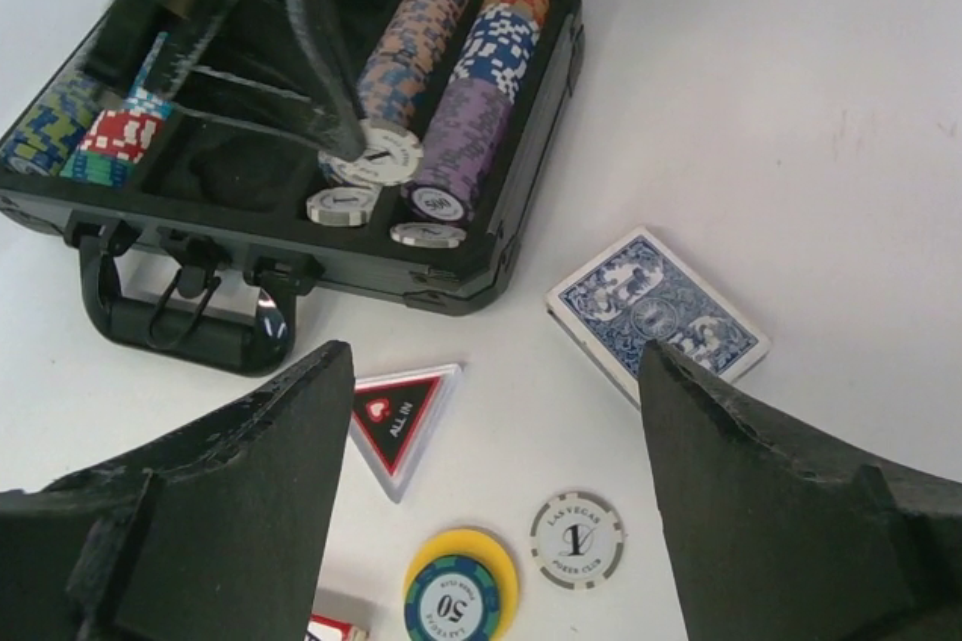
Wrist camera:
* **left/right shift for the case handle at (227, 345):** Left: 14.2 cm.
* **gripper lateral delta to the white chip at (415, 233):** Left: 4.1 cm.
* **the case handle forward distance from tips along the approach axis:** 10.5 cm.
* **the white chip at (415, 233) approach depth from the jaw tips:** 13.7 cm.
